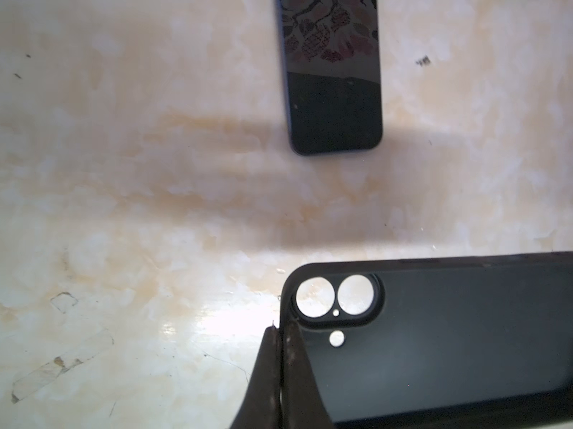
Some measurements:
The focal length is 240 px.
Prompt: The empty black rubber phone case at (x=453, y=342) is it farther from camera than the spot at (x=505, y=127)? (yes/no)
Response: No

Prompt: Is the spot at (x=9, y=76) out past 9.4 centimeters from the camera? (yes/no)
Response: Yes

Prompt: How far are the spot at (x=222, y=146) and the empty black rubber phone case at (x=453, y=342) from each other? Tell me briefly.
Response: 16.1 centimeters

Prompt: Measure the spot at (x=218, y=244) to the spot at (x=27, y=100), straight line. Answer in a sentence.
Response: They're about 13.9 centimeters apart.

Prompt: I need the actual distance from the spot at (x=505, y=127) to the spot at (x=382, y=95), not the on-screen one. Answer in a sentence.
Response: I get 12.0 centimeters.

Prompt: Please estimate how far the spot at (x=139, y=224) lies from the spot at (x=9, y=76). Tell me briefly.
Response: About 10.6 centimeters, straight-line.

